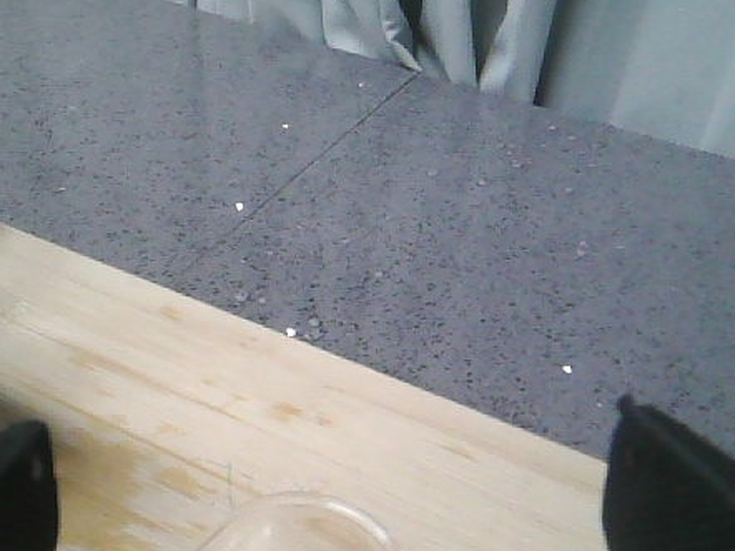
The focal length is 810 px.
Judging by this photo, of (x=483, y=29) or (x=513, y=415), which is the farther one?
(x=483, y=29)

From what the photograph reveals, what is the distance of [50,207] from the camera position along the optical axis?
40.8 centimetres

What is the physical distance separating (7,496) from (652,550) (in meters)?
0.080

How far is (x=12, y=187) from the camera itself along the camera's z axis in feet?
1.371

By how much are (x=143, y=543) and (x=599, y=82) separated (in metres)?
0.458

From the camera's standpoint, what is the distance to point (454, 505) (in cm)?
26.7

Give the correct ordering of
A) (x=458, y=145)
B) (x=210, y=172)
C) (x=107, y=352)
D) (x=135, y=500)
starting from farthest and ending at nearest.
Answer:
(x=458, y=145)
(x=210, y=172)
(x=107, y=352)
(x=135, y=500)

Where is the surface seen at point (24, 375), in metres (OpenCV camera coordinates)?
(-0.123, 0.036, 0.291)

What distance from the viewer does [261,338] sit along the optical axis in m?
0.320

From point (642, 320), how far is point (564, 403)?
0.077 m

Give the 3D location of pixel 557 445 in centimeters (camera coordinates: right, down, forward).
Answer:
(6.7, 6.0, 29.4)

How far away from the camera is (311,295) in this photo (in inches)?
14.76

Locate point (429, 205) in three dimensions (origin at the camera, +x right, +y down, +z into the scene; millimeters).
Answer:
(34, -39, 450)

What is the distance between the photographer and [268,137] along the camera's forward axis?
1.617ft

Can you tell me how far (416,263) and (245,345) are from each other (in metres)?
0.118

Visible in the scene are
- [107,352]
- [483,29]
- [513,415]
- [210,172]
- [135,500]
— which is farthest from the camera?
[483,29]

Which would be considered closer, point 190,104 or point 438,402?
point 438,402

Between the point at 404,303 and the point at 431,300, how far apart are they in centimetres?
1.3

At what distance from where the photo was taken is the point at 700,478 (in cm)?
9.5

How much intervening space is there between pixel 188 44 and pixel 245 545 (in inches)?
17.27

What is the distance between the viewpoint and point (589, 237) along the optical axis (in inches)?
17.34

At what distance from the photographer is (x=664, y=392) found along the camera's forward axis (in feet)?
1.148
